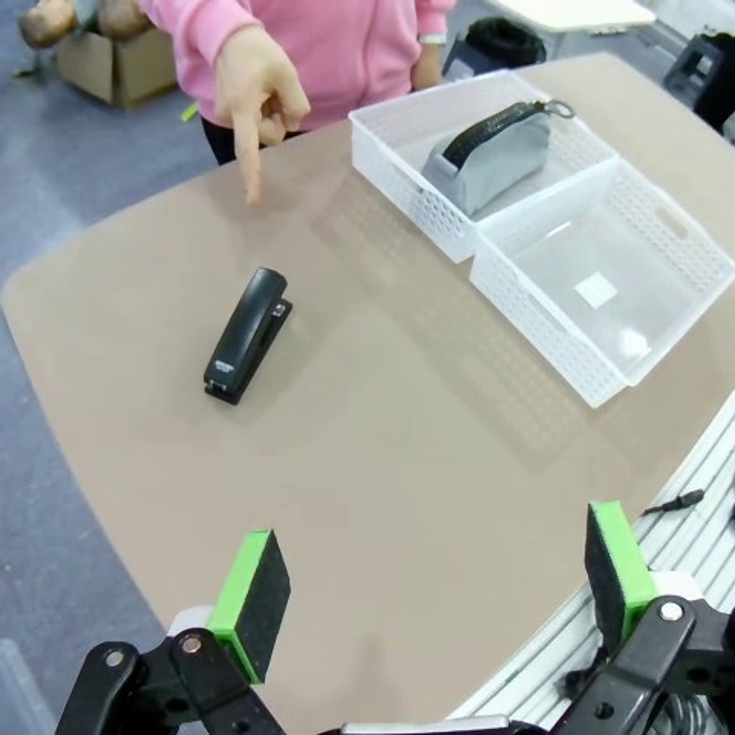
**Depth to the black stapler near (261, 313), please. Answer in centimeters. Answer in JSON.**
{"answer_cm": 47.1}

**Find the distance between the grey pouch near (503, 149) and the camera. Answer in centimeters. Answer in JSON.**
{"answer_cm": 62.2}

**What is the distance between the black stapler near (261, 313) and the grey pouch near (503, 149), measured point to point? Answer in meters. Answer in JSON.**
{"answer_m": 0.366}

